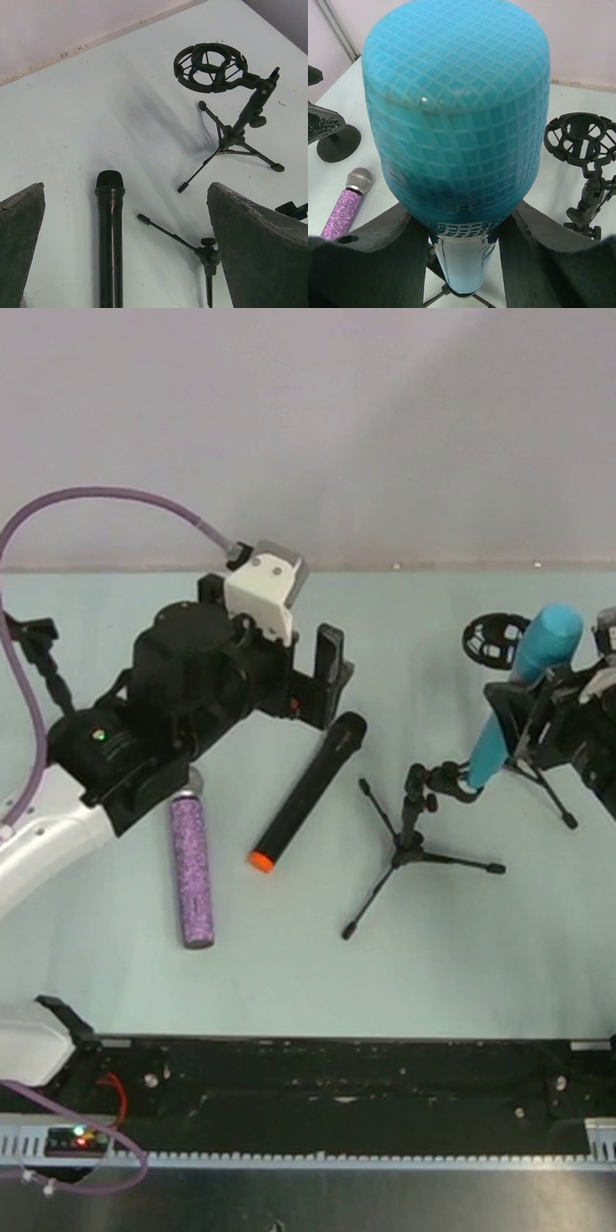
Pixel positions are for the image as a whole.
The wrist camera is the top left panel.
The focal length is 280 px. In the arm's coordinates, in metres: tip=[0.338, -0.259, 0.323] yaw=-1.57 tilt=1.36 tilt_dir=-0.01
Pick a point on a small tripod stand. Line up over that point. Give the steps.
Small tripod stand: at (204, 252)
Spot straight below the gripper: (123, 259)
Gap right in the picture ~ 0.118 m
Gap up in the picture ~ 0.007 m
Picture right, in the arm's axes = (cos(yaw), sin(yaw)) = (cos(-1.57), sin(-1.57)) = (0.001, -1.000)
Picture up, in the arm's axes = (-sin(yaw), cos(yaw)) = (1.000, 0.001)
Move = gap right * picture right + gap up * picture up = 0.118 * (0.001, -1.000) + 0.007 * (1.000, 0.001) = (0.007, -0.118) m
Goal = tip + move = (0.338, -0.259) + (0.007, -0.118) = (0.345, -0.377) m
Length of the move = sqrt(0.007**2 + (-0.118)**2) = 0.118 m
Lined up before moving (within 0.02 m)? 0.118 >= 0.02, so no
